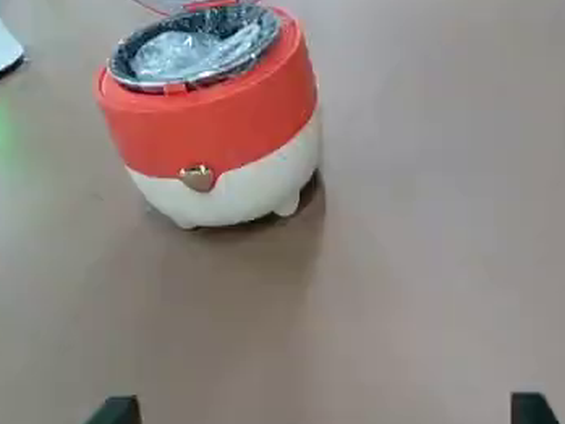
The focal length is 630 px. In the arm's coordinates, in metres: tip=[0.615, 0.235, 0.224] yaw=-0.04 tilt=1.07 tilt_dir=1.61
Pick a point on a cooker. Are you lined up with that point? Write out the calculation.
Cooker: at (211, 117)
Where the gripper would land if it went straight down: below the image
Offset right in the image ≈ -0.119 m
Offset up in the image ≈ 0.305 m
Image right, in the arm's axes = (cos(yaw), sin(yaw)) = (cos(-0.04), sin(-0.04)) = (0.999, -0.040)
Image up, in the arm's axes = (-sin(yaw), cos(yaw)) = (0.040, 0.999)
Move = offset right × image right + offset up × image up = -0.119 × (0.999, -0.040) + 0.305 × (0.040, 0.999) = (-0.107, 0.309) m
New position = tip + move = (0.615, 0.235) + (-0.107, 0.309) = (0.508, 0.544) m
Length of the move = √((-0.107)² + 0.309²) = 0.327 m
Lined up (within 0.02 m)? 0.327 ≥ 0.02, so no
